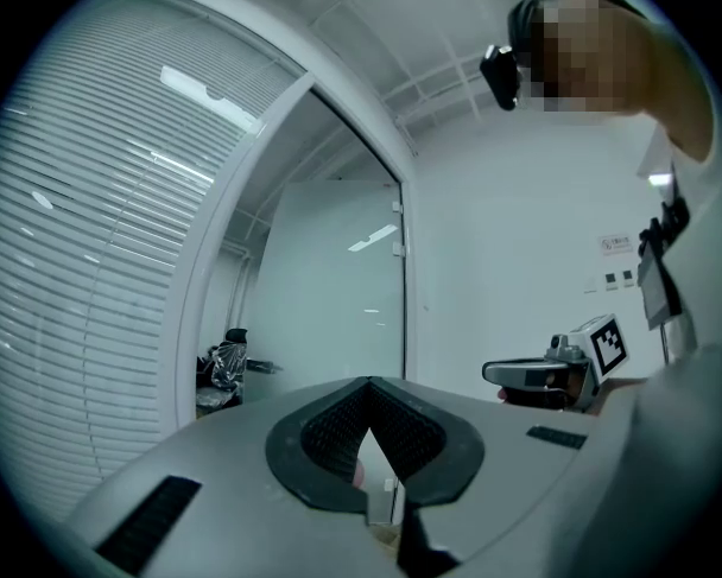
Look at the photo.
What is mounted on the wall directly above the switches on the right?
A small sign.
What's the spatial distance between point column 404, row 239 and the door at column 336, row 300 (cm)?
56.9
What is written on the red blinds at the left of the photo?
The blinds on the left are white or grey rather than red, and no writing is visible on them.
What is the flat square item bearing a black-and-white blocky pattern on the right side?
It is a fiducial marker, attached to a hand-held device.
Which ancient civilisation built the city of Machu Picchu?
Machu Picchu was built by the Inca civilisation.
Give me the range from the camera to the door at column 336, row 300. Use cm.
92.2
